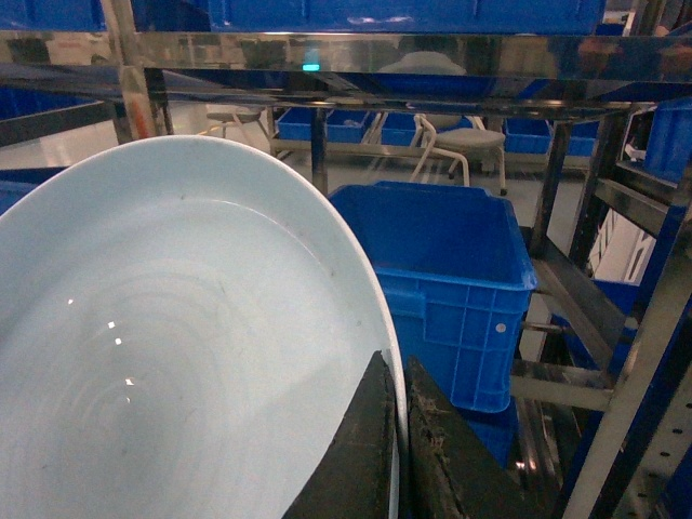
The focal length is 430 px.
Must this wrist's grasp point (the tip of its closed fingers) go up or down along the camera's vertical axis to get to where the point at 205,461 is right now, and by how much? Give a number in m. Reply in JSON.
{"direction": "down", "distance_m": 0.029}

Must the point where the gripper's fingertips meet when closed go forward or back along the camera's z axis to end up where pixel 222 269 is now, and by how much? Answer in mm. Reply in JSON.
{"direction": "forward", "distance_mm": 31}

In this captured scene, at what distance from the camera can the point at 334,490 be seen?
6.2 centimetres

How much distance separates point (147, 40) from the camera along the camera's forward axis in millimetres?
495

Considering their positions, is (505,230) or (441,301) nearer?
(441,301)

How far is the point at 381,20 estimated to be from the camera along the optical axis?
0.463 metres

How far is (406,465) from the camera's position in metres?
0.084

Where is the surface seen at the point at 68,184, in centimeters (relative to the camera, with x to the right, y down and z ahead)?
(-8.9, -2.7, 13.6)

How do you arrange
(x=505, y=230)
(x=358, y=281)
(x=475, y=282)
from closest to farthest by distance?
(x=358, y=281)
(x=475, y=282)
(x=505, y=230)

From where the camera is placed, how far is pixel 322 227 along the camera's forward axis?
0.108 meters

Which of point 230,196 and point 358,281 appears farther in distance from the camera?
point 230,196

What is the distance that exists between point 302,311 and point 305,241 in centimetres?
1.9

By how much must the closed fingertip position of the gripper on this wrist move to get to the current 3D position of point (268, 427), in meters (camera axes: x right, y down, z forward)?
(-0.031, 0.019, 0.013)

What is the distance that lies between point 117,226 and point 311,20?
431 mm

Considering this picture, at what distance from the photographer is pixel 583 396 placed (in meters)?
0.571

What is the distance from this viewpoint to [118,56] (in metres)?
0.511

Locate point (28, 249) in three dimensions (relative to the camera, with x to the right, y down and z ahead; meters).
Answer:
(-0.105, -0.007, 0.140)

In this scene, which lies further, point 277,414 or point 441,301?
point 441,301

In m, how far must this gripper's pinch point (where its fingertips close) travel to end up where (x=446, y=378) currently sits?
0.426

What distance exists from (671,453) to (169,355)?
74.3 cm

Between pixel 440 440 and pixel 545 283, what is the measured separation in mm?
1047

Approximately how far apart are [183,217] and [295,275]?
0.046 m

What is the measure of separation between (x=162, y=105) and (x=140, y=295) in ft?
1.703

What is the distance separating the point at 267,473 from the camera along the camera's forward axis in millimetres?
110

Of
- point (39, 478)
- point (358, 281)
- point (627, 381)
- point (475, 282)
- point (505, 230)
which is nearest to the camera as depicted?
point (358, 281)

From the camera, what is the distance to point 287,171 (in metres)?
0.110

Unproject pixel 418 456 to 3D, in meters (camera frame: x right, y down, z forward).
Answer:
(0.012, 0.033, 0.076)
